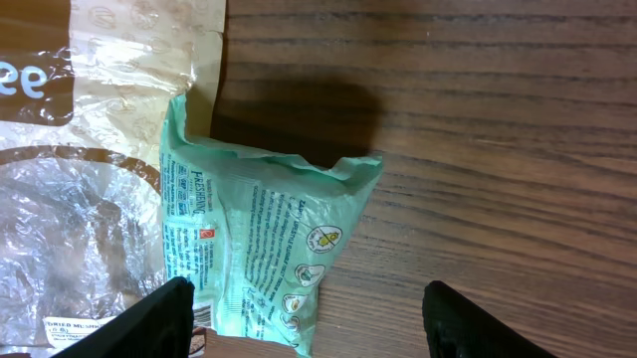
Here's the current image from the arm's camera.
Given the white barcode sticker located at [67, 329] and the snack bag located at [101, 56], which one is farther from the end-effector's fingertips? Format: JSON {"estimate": "white barcode sticker"}
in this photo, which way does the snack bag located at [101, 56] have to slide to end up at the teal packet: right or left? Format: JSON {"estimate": "right"}
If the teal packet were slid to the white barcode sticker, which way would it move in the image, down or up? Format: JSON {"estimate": "down"}
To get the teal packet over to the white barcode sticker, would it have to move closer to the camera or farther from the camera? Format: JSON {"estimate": "farther"}
